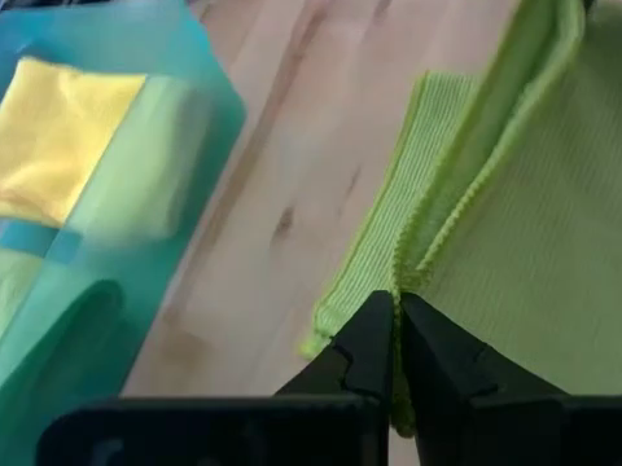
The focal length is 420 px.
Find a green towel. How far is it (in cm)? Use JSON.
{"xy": [581, 245], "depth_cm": 12.8}
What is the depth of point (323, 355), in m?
0.071
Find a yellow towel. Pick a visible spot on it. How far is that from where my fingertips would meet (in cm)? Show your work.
Where the fingertips would meet: at (395, 310), depth ≈ 11.0 cm
Yellow towel: at (65, 104), depth ≈ 25.1 cm
Ahead = object depth - fingertip depth = 25.1 - 11.0 = 14.1 cm
Right of the fingertips ≈ -18.6 cm
Down from the fingertips ≈ -9.9 cm
Distance = √(ahead² + right² + down²) = √(14.1² + (-18.6)² + (-9.9)²) = 25.4 cm
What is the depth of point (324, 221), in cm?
20.3
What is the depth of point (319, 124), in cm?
22.9
